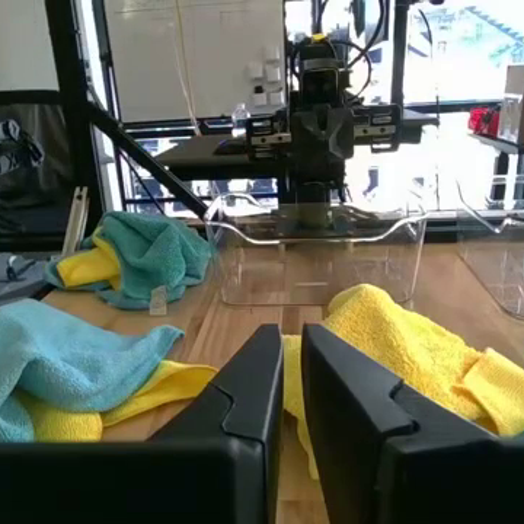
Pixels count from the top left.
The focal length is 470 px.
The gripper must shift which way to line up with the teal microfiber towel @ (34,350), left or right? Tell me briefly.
My answer: left.

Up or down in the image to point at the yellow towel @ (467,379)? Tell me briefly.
Down, in its own frame.

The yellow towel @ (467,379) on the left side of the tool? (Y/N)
N

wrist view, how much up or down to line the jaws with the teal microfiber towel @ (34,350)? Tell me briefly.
About 4.3 in down.

